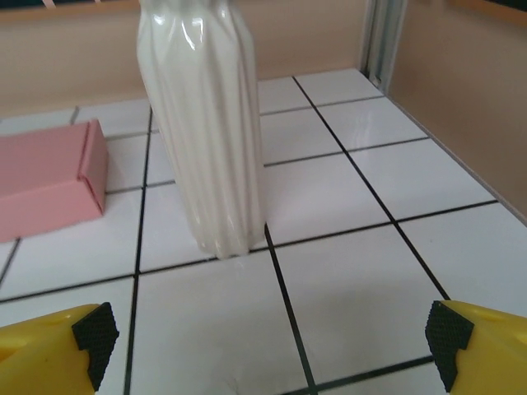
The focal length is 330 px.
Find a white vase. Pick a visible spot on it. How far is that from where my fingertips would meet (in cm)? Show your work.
Where the fingertips would meet: pixel (270, 320), depth ≈ 9.3 cm
White vase: pixel (206, 132), depth ≈ 16.7 cm
Forward = object depth - fingertip depth = 16.7 - 9.3 = 7.4 cm
Right of the fingertips ≈ -3.1 cm
Down from the fingertips ≈ -7.0 cm
Total distance = √(forward² + right² + down²) = √(7.4² + (-3.1)² + (-7.0)²) = 10.6 cm
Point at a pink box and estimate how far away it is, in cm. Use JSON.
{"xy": [44, 181], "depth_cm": 25.1}
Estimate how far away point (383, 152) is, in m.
0.325
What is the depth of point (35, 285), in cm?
23.2
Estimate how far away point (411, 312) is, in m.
0.202
